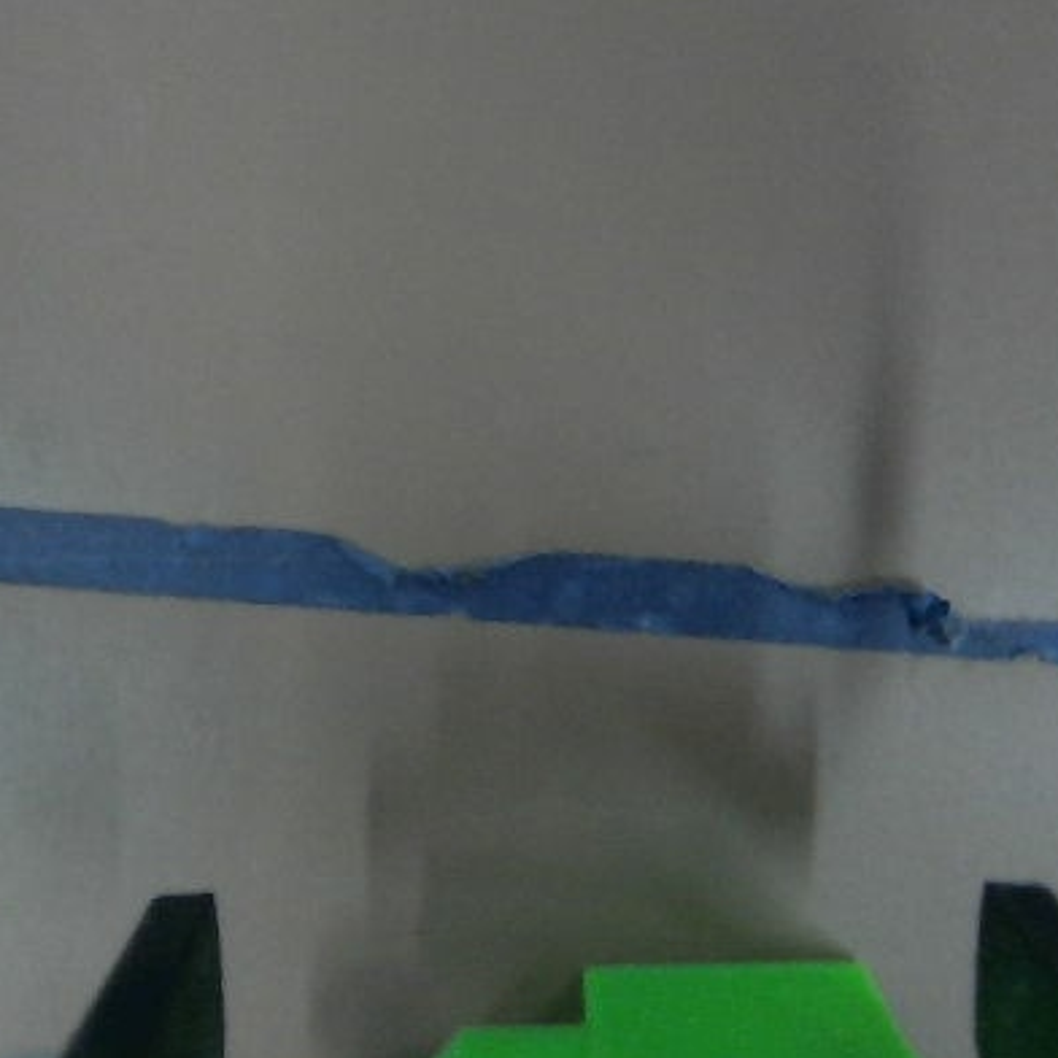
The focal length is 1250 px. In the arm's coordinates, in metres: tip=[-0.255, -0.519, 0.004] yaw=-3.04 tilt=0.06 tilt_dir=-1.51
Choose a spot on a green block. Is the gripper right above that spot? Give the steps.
Green block: at (773, 1035)
Where the gripper would land: (590, 903)
Offset right in the image ≈ 0.020 m
Offset up in the image ≈ -0.009 m
Image right, in the arm's axes = (cos(yaw), sin(yaw)) = (cos(-3.04), sin(-3.04)) = (-0.995, -0.101)
Image up, in the arm's axes = (-sin(yaw), cos(yaw)) = (0.101, -0.995)
Move = offset right × image right + offset up × image up = 0.020 × (-0.995, -0.101) + (-0.009) × (0.101, -0.995) = (-0.021, 0.007) m
Target = tip + move = (-0.255, -0.519) + (-0.021, 0.007) = (-0.276, -0.512) m
Distance to move = √((-0.021)² + 0.007²) = 0.022 m
Lined up (within 0.02 m)? 0.022 ≥ 0.02, so no
